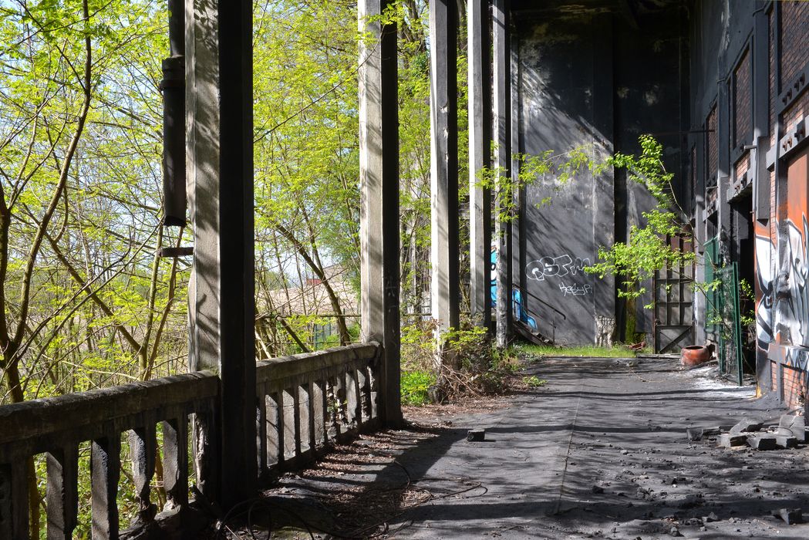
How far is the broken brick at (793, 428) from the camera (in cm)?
828.1
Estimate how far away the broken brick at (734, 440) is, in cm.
793.4
